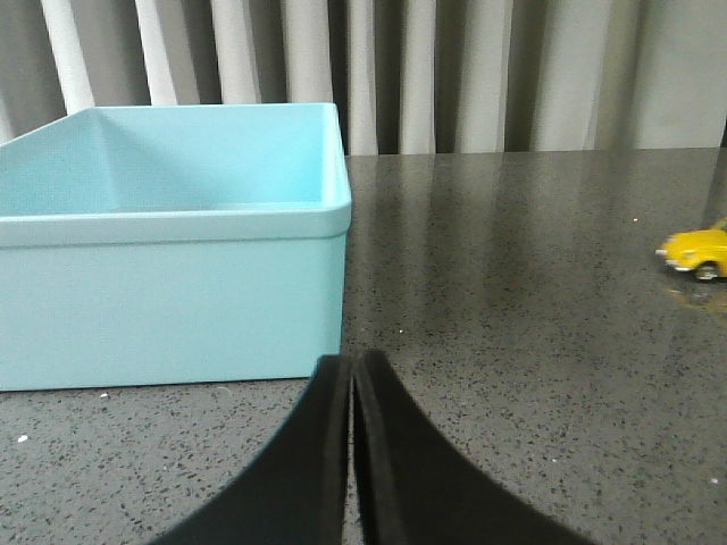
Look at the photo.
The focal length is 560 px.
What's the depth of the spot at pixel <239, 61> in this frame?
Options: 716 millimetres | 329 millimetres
716 millimetres
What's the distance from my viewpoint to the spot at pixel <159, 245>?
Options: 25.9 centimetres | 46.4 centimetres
25.9 centimetres
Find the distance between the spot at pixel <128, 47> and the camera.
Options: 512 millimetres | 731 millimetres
731 millimetres
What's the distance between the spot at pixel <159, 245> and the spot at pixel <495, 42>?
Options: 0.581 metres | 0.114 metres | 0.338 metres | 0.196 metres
0.581 metres
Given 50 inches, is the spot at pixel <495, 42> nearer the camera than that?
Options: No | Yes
Yes
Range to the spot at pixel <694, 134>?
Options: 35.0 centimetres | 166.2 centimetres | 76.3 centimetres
76.3 centimetres
